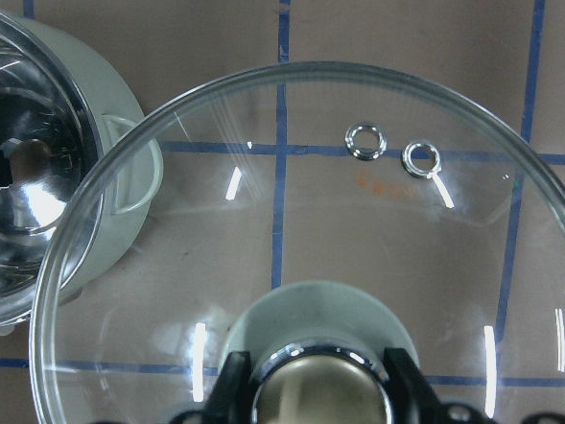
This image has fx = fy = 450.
**What's the depth to the spot at (480, 293)?**
18.0 inches.

**What's the depth to the spot at (23, 216)?**
16.3 inches.

**What's the depth to the spot at (452, 247)?**
17.7 inches.

**What's the depth to the spot at (175, 153)?**
16.1 inches.

**What's the depth to the spot at (291, 65)?**
7.8 inches.

